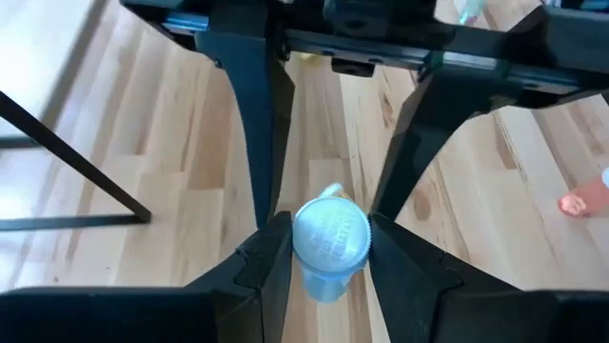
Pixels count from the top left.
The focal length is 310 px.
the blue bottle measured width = 2.5 cm.
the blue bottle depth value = 9.0 cm.
